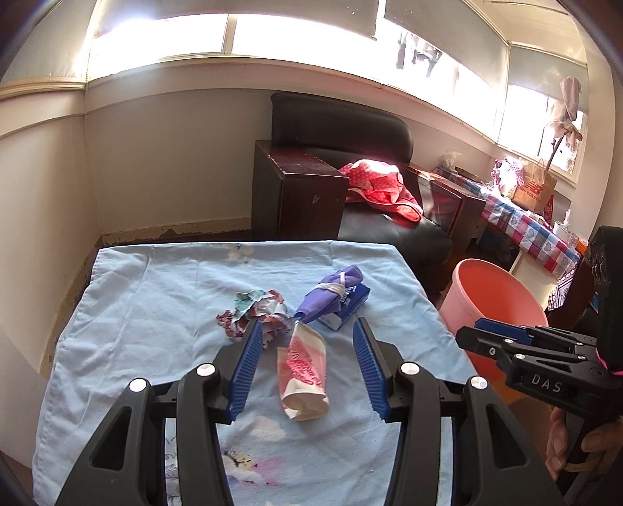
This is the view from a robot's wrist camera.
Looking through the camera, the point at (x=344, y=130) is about 1026 millimetres away.
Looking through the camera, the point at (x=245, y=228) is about 1376 millimetres away.
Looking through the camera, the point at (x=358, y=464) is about 148 millimetres away.
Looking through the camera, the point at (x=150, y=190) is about 1019 millimetres away.
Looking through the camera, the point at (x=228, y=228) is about 1334 millimetres away.
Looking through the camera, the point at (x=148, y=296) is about 267 millimetres away.
